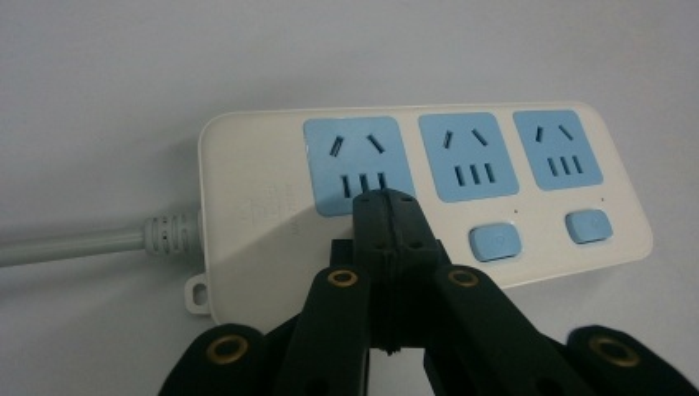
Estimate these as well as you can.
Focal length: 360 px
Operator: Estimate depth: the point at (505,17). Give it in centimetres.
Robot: 20.8 cm
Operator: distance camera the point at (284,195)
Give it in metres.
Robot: 0.111 m
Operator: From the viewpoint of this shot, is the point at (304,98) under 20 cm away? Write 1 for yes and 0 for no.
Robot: 1
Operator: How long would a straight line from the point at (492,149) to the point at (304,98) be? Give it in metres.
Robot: 0.083 m
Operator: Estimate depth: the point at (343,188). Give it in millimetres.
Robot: 117 mm
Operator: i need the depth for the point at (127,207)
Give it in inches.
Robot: 5.1 in
